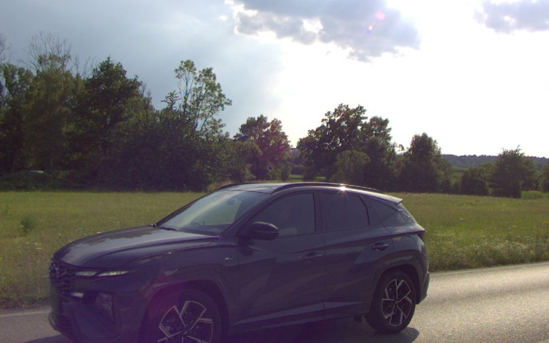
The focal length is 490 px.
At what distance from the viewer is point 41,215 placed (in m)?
15.6

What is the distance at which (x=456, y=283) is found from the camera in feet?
20.8

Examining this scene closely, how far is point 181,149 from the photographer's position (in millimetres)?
51614

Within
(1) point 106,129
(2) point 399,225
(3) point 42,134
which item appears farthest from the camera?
(1) point 106,129

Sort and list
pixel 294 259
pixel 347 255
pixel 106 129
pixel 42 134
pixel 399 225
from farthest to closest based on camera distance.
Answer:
pixel 106 129 > pixel 42 134 > pixel 399 225 > pixel 347 255 > pixel 294 259

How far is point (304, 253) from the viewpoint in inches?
184

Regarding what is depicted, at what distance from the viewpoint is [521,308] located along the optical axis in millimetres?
6990

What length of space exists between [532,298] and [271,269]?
516cm

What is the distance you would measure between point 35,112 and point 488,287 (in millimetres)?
47027

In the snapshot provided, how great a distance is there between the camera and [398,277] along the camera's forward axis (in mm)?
5683

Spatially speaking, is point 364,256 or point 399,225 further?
point 399,225

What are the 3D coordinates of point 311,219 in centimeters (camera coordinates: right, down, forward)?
(38, 48, 508)

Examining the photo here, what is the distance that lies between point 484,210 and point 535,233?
314 inches

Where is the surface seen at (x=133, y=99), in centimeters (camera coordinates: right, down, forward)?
(-1534, -744, 5230)

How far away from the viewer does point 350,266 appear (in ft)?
17.2

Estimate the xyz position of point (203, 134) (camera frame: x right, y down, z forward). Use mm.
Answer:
(-7649, -3850, 52212)

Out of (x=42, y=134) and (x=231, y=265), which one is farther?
(x=42, y=134)

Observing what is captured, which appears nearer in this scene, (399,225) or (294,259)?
(294,259)

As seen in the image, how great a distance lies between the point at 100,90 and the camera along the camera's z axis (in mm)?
50128

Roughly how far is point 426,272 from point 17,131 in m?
59.8

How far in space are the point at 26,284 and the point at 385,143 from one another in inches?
2647

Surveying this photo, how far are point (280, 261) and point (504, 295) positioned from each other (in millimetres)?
4945

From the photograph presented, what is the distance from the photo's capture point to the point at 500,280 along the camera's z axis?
30.1ft
